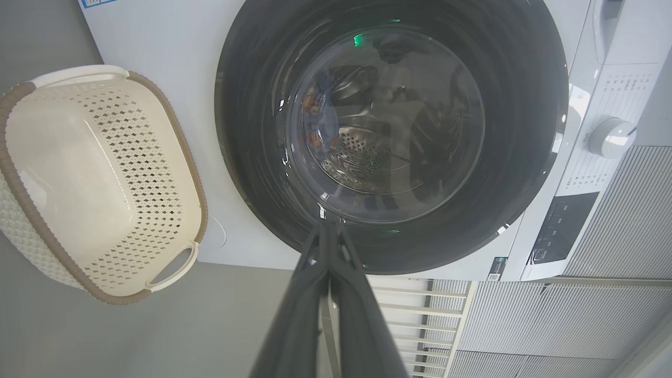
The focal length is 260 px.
Check whether the distance from the camera to the control panel knob near (608, 138) exceeds 18 cm. (yes/no)
=> Yes
Measure the point at (242, 98) to the control panel knob near (608, 138), straight line. Answer in centimetres.
=> 48
Is the point at (465, 336) less than 330 cm out from the lens? (yes/no)
=> Yes
What's the range from the camera to the point at (527, 50) (centimetres)?
=> 27
What's the straight distance from the point at (527, 50) over to the point at (542, 139) (centimetres)?
=> 10
